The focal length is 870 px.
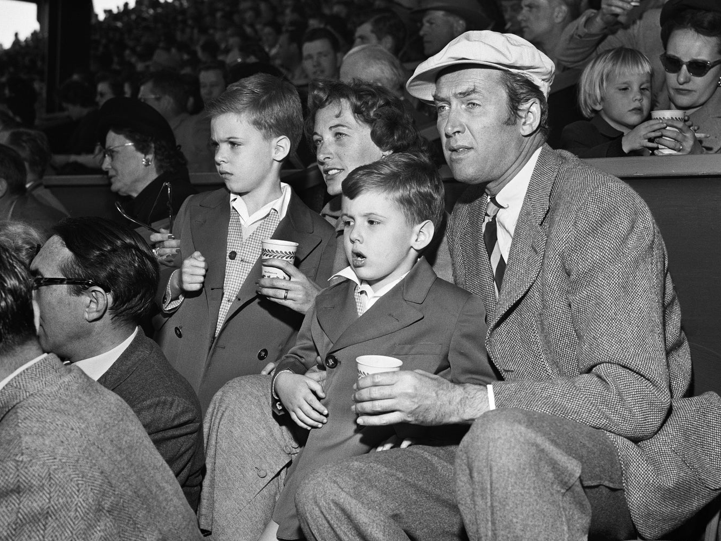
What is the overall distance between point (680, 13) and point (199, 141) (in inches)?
163

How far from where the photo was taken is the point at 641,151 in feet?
12.6

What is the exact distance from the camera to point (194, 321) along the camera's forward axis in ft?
11.6

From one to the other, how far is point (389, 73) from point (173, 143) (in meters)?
1.31

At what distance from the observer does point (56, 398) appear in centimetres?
179

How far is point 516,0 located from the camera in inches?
372

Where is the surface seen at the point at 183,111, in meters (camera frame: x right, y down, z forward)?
(-1.55, -1.39, 7.63)

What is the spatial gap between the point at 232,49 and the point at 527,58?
8.65 metres

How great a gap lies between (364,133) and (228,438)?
4.49ft

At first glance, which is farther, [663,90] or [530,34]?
[530,34]

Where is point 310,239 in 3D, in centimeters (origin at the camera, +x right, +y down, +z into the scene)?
(-21, -13, 358)

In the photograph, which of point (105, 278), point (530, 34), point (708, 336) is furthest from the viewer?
point (530, 34)

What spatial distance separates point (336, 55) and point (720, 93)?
163 inches

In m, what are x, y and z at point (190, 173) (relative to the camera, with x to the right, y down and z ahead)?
(-1.07, -0.61, 5.51)

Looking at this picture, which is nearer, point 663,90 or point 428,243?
point 428,243

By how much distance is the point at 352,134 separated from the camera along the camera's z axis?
11.8ft

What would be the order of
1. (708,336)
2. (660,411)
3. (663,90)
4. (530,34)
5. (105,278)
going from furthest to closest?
(530,34) > (663,90) > (708,336) > (105,278) > (660,411)

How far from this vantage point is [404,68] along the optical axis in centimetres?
531

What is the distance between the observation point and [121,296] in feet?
9.46

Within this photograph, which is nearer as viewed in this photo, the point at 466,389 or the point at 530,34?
the point at 466,389

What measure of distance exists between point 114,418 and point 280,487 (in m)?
1.29

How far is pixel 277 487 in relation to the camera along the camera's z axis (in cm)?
306

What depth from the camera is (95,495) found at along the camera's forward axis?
1.73 metres
